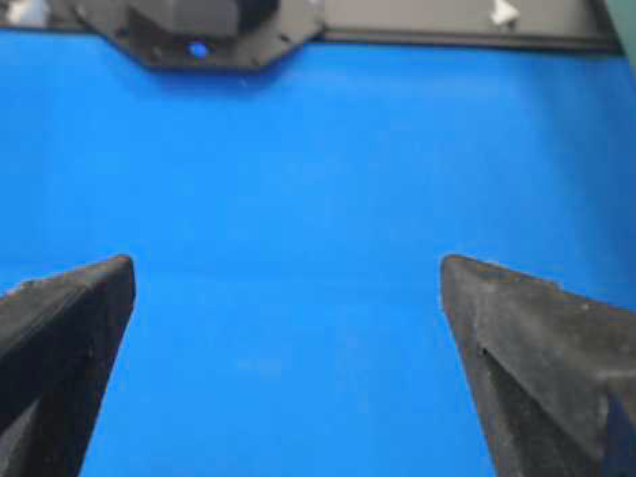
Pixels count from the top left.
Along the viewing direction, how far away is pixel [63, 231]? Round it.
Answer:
56cm
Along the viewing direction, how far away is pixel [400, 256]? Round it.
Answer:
59cm
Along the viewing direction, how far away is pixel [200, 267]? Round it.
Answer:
56cm
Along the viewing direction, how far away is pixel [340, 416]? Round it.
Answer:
51cm
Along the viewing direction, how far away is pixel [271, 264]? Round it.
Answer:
57cm
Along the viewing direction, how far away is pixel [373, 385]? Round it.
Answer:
53cm
